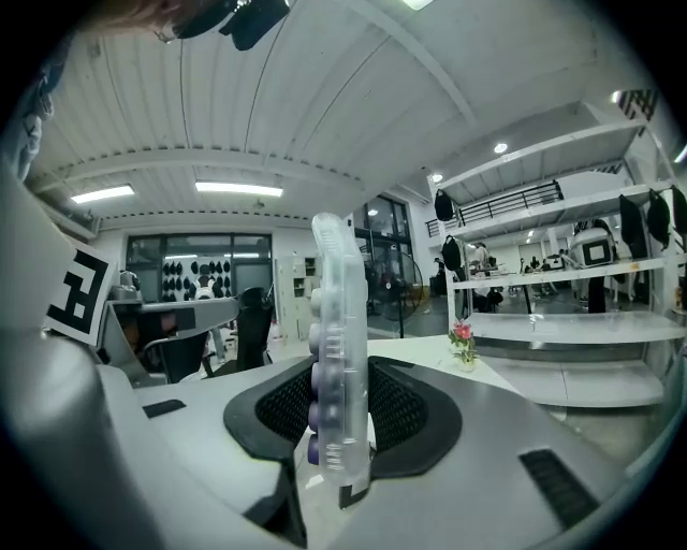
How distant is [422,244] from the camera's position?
6.861m

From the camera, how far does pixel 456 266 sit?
42.71 inches

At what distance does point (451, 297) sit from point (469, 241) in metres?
0.716

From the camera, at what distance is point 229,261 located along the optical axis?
3233mm

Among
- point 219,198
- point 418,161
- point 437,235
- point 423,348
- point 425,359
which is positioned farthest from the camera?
point 437,235

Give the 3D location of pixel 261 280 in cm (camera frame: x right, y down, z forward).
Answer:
(-196.4, 8.3, 357.4)

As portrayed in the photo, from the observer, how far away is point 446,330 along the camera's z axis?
2.143 meters

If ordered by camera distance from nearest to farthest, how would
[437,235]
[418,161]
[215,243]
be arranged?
[418,161] < [215,243] < [437,235]

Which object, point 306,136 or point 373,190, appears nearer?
point 306,136

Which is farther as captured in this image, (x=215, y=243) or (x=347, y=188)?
(x=215, y=243)

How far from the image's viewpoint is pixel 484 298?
171.5cm

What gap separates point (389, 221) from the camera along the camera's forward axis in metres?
6.212

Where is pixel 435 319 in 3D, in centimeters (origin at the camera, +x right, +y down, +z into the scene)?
(173.6, 80.9, 282.0)

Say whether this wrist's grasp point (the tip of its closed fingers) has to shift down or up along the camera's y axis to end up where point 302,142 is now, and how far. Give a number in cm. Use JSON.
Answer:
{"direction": "up", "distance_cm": 171.0}

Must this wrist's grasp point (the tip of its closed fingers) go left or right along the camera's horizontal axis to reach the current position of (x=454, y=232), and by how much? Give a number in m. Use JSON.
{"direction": "right", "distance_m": 0.865}

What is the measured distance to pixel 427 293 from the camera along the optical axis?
5970 millimetres

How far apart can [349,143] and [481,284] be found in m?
2.132

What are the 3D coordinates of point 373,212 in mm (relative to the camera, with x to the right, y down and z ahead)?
(1070, -2465, 5820)

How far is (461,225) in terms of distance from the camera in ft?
4.913

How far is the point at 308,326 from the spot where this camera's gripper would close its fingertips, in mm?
3534

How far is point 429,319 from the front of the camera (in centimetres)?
290.0

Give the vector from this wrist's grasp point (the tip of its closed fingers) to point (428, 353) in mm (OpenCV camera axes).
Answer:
(401, 306, 563)

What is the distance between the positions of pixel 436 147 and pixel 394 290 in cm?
188.5

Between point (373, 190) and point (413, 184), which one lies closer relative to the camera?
point (373, 190)

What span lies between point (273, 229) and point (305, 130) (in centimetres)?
254.8

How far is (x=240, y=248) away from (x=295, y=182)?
2.095 meters

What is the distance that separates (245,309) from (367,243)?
4.931 meters
